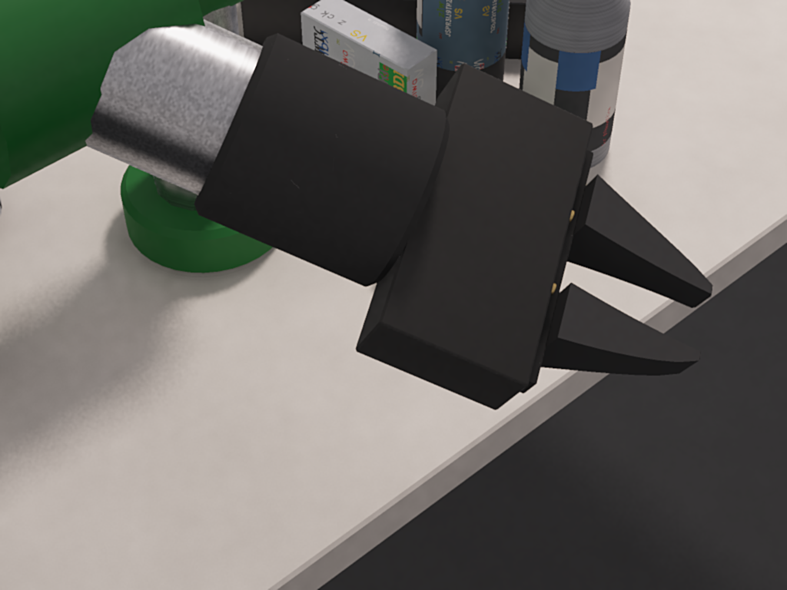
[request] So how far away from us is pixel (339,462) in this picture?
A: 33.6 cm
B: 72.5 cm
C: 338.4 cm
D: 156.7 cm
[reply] B
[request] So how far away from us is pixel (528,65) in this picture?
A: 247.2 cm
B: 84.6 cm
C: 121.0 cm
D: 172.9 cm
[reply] B
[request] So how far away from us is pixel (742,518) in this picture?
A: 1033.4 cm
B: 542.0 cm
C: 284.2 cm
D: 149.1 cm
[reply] D
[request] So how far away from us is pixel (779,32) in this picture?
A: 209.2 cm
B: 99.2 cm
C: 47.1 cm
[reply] B
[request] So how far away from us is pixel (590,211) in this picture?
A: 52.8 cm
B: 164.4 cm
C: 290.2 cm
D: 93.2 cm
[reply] A
